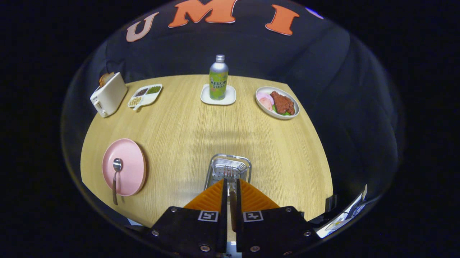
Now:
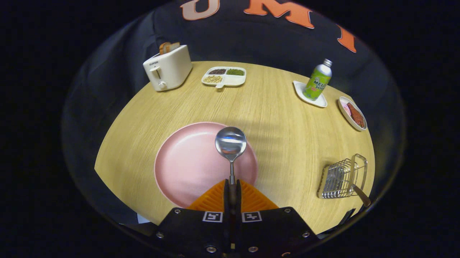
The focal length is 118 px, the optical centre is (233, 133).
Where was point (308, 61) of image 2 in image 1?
[229, 59]
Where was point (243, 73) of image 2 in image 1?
[159, 89]
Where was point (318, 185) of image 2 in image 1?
[209, 185]
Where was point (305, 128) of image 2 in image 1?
[197, 131]
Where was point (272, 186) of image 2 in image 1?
[162, 183]
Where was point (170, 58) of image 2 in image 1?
[104, 91]
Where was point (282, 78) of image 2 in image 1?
[196, 84]
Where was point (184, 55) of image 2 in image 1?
[117, 83]
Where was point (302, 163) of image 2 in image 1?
[187, 164]
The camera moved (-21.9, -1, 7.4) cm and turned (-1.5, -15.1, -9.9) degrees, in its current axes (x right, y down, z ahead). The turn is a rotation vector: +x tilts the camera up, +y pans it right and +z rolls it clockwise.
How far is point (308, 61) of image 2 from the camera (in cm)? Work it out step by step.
Same point in image 1: (229, 59)
Lens distortion: too large to triangulate
Depth by eye ≈ 44.3 cm
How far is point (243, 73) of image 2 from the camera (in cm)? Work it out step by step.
Same point in image 1: (159, 89)
Lens distortion: too large to triangulate
Depth by eye ≈ 43.2 cm
